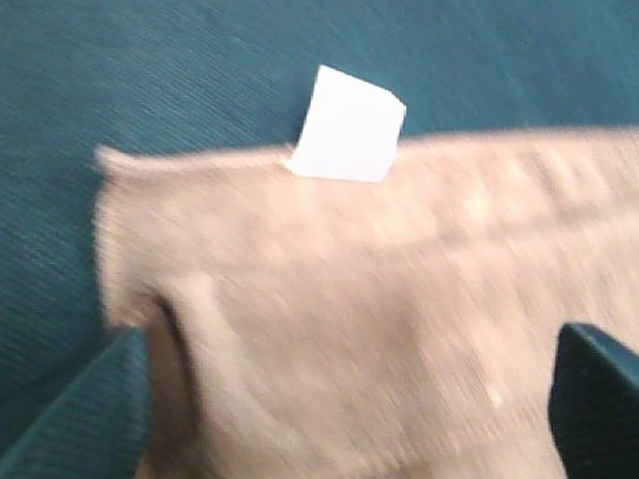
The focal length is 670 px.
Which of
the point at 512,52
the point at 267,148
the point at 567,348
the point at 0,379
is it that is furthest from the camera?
the point at 512,52

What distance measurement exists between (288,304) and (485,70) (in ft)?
0.462

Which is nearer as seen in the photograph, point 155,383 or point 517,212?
point 155,383

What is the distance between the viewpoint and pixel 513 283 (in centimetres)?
21.7

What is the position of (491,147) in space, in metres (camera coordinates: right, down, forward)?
(0.063, -0.034, 0.242)

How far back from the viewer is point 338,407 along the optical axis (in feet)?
0.571

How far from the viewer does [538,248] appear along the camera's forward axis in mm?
228

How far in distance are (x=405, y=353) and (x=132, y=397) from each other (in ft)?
0.303

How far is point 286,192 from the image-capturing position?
0.198 m

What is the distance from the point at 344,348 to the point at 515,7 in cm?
19.3

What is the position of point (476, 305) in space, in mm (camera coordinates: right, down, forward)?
(48, 20, 207)

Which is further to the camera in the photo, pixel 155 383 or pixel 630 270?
pixel 630 270

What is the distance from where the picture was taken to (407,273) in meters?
0.202

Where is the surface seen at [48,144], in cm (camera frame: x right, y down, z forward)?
(-7.0, -2.5, 17.8)

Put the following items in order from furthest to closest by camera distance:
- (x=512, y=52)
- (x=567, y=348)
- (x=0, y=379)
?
(x=512, y=52) → (x=0, y=379) → (x=567, y=348)

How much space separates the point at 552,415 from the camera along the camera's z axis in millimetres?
123

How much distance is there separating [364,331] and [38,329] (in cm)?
8.1

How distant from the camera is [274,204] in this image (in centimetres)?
19.4

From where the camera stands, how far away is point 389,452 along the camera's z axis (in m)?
0.174

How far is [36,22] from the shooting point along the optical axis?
193 mm

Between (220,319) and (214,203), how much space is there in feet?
0.111

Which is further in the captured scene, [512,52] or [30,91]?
[512,52]
